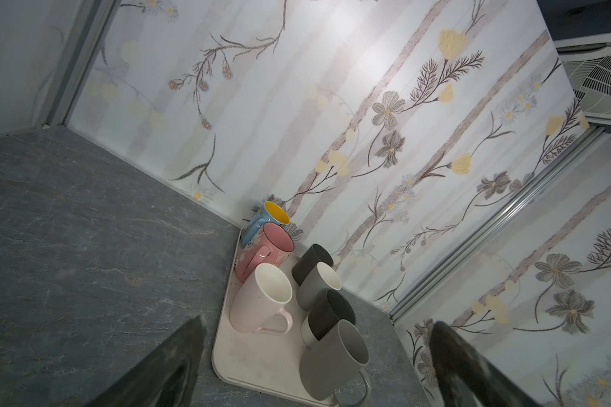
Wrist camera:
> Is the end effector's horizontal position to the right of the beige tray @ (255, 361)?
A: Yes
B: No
A
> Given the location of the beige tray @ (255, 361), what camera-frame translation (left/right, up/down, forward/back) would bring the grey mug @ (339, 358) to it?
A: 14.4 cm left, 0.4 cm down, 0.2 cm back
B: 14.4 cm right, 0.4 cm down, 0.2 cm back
A
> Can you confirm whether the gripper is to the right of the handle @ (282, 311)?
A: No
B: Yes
B
